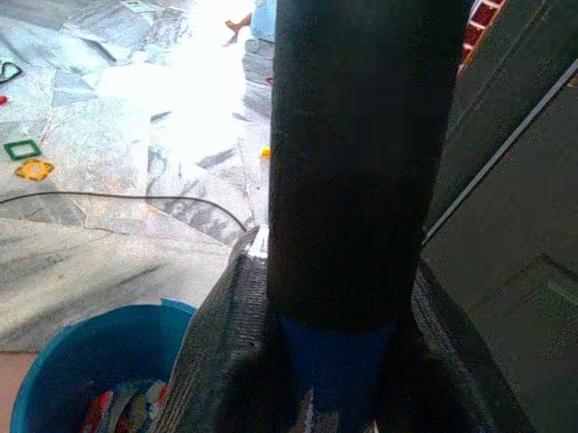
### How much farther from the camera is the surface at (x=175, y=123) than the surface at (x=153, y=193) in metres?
0.235

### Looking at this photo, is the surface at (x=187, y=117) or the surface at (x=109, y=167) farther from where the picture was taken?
surface at (x=187, y=117)

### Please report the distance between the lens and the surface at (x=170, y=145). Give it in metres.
1.157

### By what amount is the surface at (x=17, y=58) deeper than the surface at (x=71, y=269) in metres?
0.435

